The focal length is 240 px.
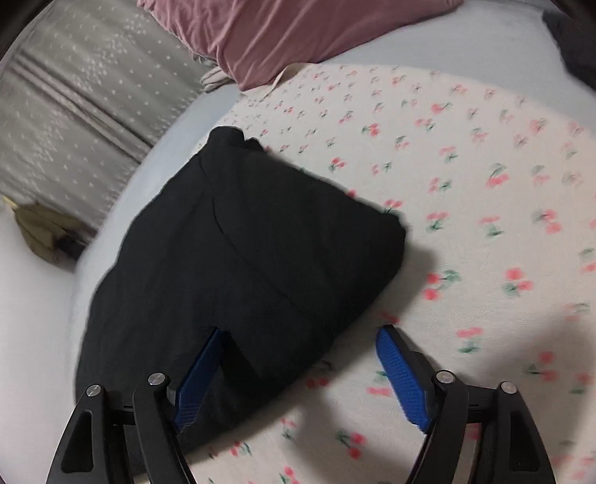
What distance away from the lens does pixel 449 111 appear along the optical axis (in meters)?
0.156

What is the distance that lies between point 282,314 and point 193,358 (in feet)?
0.152

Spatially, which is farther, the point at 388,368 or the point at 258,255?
the point at 258,255

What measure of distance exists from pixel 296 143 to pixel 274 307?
186mm

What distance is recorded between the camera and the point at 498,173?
0.114 meters

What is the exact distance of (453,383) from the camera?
61mm

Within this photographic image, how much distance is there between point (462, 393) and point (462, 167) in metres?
0.136

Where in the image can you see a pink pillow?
[292,27]

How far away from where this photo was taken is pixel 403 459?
71mm

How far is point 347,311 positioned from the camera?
103 mm

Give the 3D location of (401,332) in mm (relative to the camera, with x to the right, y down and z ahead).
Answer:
(52, 45, 108)

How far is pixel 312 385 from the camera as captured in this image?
0.382ft

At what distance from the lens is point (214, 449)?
0.391 feet

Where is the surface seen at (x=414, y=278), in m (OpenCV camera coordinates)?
(0.062, 0.018, 0.118)

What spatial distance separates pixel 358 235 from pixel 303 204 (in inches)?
1.50

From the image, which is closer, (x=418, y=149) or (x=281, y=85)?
(x=418, y=149)

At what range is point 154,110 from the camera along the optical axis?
1.561m
